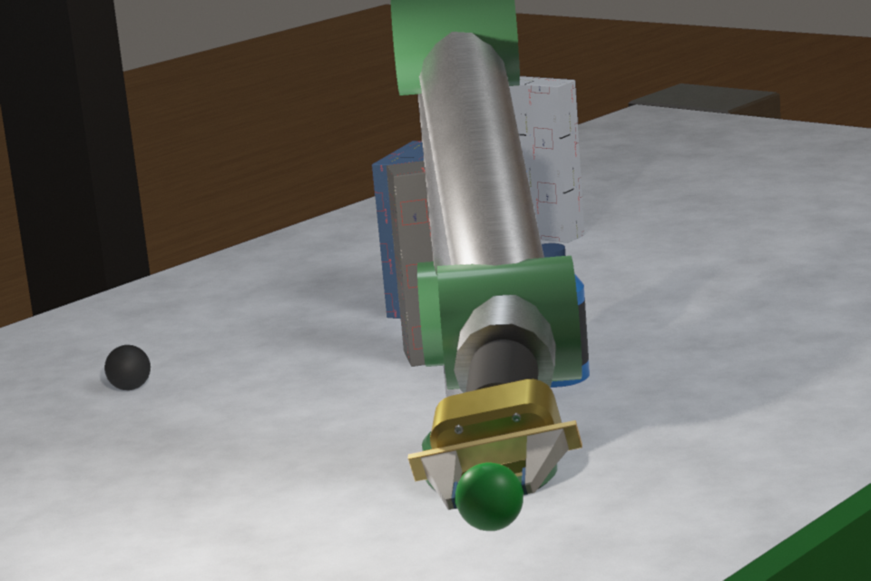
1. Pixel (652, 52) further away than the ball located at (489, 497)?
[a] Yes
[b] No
[a]
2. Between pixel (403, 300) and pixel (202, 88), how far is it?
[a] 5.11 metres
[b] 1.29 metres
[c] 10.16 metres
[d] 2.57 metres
[a]
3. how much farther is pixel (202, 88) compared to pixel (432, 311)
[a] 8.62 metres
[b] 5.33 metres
[b]
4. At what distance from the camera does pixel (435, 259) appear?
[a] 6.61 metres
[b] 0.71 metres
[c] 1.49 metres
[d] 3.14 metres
[c]
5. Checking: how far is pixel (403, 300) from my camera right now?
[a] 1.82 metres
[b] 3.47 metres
[a]
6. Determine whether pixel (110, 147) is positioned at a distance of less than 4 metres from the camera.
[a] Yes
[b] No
[a]
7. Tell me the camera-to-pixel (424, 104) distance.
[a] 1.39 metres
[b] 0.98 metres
[a]
